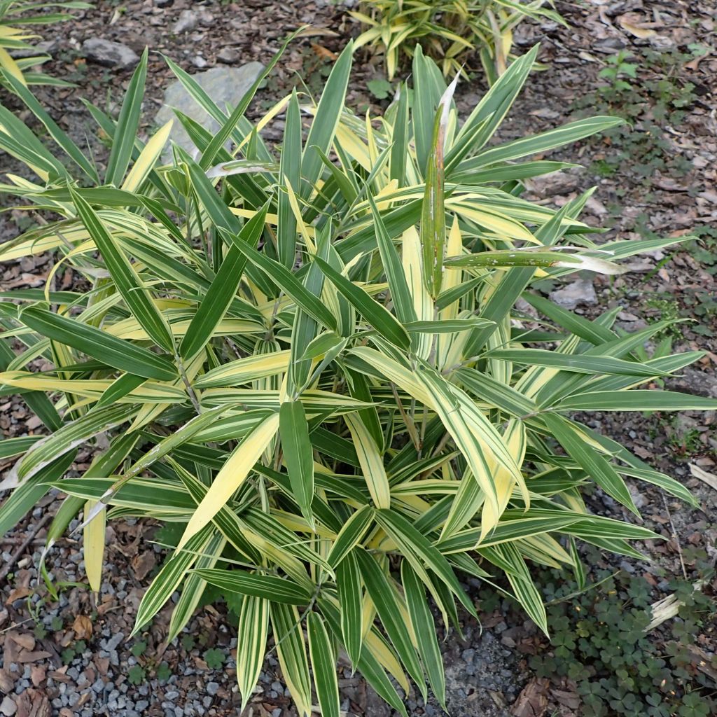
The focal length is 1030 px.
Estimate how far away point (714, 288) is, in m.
1.379
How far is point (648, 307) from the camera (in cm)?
136.9
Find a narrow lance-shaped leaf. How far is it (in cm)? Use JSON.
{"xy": [436, 200], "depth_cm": 89.6}
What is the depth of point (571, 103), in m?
1.575
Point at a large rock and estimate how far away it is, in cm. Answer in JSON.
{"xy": [216, 89], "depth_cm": 154.0}
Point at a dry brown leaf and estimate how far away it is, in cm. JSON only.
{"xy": [636, 25], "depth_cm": 167.4}
